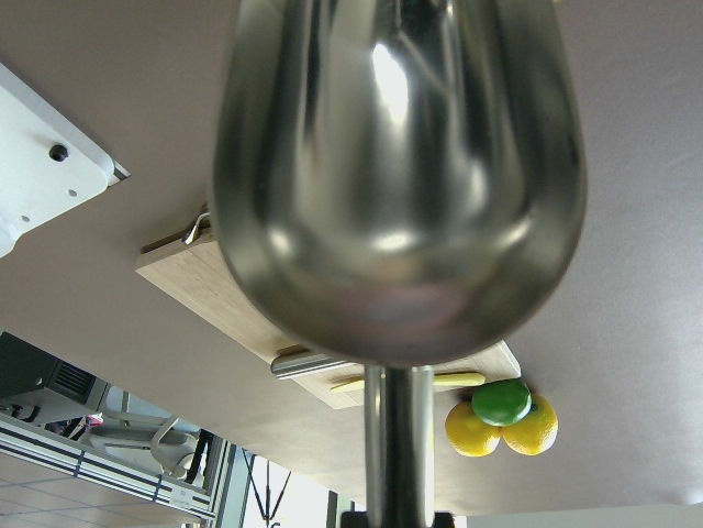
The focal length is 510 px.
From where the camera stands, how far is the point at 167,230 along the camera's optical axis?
1.360 feet

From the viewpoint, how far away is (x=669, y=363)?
21.27 inches

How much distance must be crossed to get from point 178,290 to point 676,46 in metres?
0.40

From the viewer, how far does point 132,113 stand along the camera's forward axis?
1.071ft

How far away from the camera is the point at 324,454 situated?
2.775ft

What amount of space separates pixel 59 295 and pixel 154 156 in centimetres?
23.6

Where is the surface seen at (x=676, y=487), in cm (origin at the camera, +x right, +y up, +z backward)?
(56.3, -39.2, -87.9)

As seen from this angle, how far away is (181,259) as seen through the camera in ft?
1.36

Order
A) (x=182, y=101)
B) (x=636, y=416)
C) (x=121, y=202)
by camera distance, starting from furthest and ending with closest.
(x=636, y=416)
(x=121, y=202)
(x=182, y=101)

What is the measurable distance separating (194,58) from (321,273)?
244 mm

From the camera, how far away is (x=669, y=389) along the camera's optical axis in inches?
23.16

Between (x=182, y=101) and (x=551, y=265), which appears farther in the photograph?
(x=182, y=101)

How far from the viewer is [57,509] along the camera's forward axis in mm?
1446

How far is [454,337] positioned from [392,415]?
2.1cm

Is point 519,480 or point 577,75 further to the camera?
point 519,480

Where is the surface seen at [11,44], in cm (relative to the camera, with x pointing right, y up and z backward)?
(-19.8, 12.6, -29.3)

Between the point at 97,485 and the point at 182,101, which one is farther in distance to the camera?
the point at 97,485

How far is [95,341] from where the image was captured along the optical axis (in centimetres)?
57.0

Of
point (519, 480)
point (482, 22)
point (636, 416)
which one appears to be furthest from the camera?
point (519, 480)

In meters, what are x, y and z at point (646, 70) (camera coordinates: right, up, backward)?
(0.165, 0.107, -0.284)

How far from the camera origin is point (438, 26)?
0.09 meters

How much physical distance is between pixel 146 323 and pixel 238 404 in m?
0.21

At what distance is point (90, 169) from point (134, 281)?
154 millimetres
